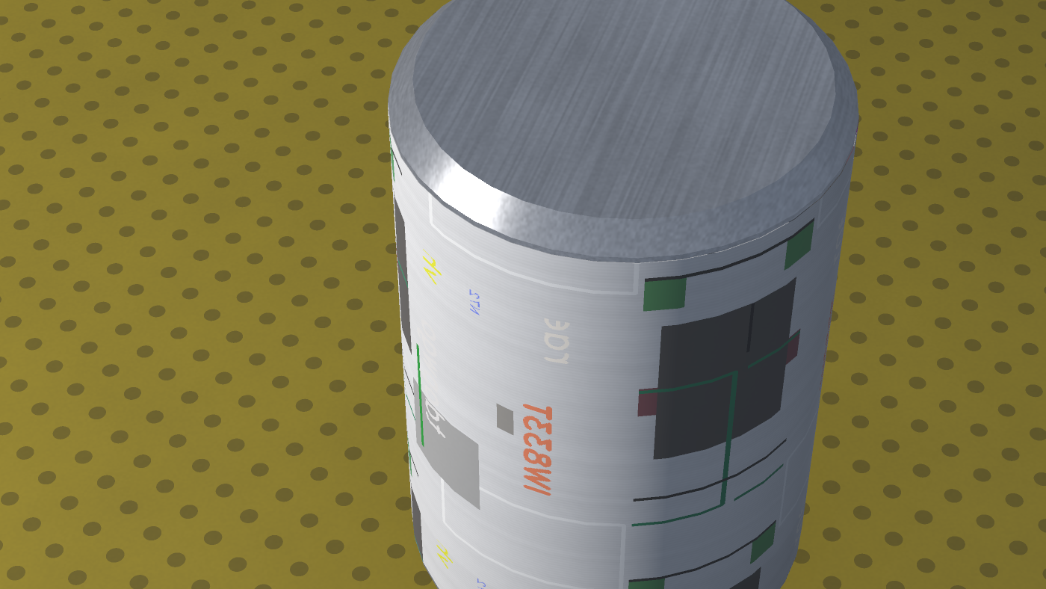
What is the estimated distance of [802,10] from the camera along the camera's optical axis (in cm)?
53.1

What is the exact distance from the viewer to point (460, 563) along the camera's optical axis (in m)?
0.386

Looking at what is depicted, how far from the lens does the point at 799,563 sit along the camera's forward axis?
0.411 meters

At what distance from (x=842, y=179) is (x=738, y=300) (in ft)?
0.083

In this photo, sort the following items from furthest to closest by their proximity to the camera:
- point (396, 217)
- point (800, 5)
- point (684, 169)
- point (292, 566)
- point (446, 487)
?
point (800, 5)
point (292, 566)
point (446, 487)
point (396, 217)
point (684, 169)

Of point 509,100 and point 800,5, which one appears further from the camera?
point 800,5

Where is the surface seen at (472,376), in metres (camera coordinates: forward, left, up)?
(0.347, 0.008, -0.013)

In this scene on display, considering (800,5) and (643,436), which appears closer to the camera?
(643,436)

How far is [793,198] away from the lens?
0.324 meters

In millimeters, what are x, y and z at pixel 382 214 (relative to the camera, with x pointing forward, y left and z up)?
(479, 31, 18)

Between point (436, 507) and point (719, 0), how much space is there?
10.2 cm

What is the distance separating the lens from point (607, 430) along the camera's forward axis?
34.4 centimetres

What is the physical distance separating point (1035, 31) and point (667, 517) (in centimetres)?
21.7

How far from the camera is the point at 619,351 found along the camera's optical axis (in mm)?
331

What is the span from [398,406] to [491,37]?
0.373 ft

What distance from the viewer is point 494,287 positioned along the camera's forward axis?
1.081ft

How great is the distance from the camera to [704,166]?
12.79 inches

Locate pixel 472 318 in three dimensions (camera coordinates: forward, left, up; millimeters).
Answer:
(338, 8, -4)

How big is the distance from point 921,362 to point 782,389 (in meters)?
0.103

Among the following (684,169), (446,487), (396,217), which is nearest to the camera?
(684,169)

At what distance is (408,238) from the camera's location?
0.345 metres

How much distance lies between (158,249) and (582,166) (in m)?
0.171
